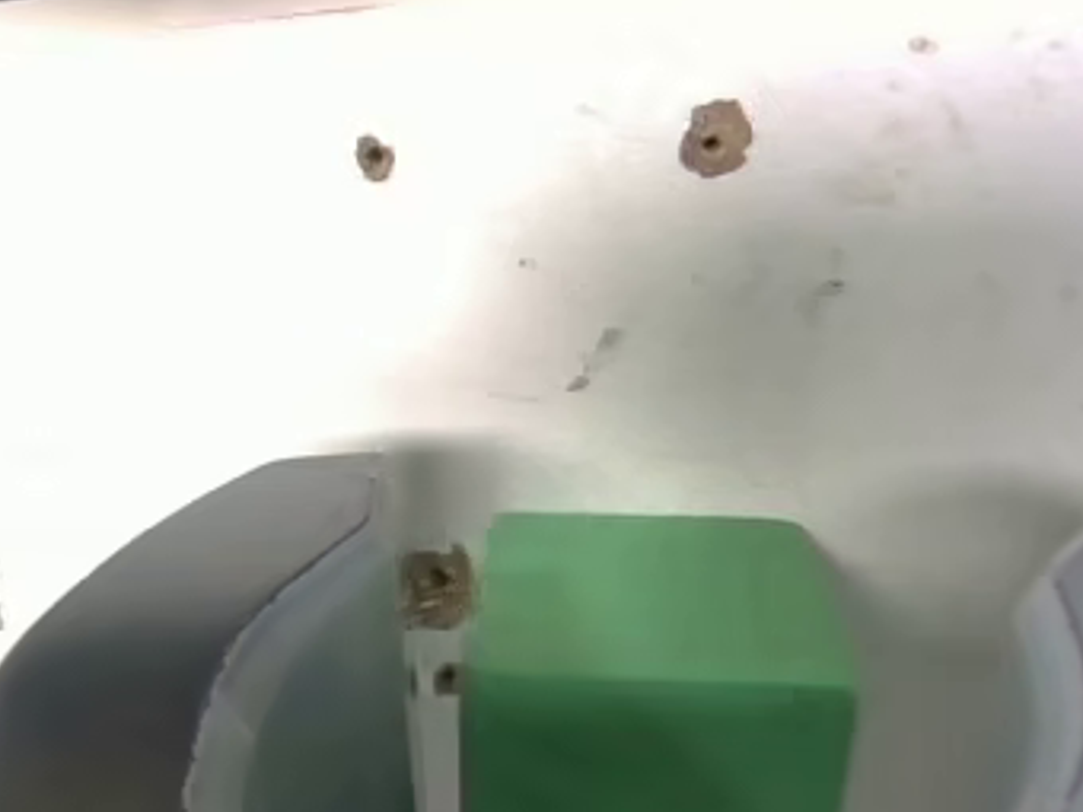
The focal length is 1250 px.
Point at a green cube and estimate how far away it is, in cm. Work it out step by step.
Position in the image: (648, 740)
Edge pixels: (464, 730), (852, 743)
Apparent span = √((852 - 464)² + (743 - 730)²) = 388 px
Real span ≈ 3.9 cm
Distance = focal length × real span / apparent span = 1250 × 3.9 / 388 = 12.6 cm
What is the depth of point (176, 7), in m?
0.139
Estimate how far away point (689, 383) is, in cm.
15.1
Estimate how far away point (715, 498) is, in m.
0.157
